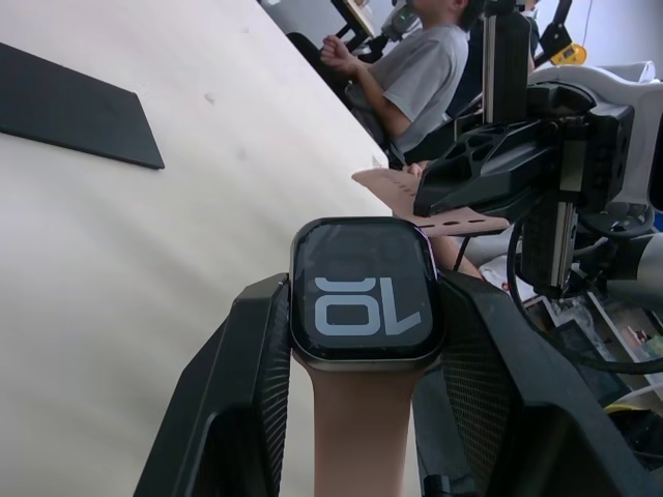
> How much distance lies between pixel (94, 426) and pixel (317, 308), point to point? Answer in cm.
roughly 9.9 cm
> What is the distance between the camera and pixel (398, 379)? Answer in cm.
The camera is 9.0 cm from pixel (398, 379).
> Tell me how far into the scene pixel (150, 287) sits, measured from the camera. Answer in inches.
I'd say 7.2 in.
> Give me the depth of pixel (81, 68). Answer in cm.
About 23.3 cm from the camera.
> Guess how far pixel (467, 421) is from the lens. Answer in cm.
Close to 7.6 cm.
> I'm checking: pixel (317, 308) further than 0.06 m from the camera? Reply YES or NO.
YES
